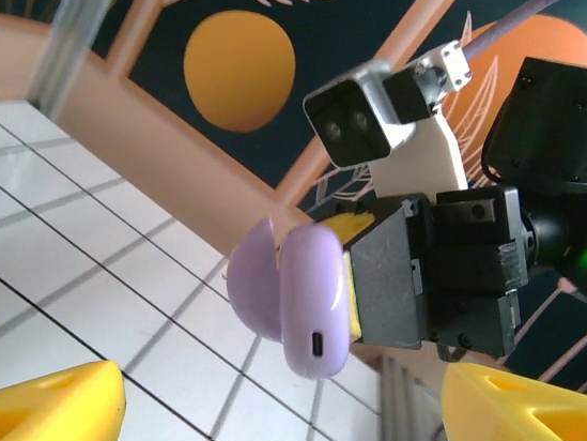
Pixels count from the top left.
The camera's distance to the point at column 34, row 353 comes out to 33.8 centimetres.
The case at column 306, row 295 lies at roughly 12.0 centimetres from the camera.
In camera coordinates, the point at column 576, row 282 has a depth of 24.6 centimetres.
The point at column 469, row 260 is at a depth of 17.6 centimetres.
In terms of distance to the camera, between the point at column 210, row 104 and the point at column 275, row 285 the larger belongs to the point at column 210, row 104.
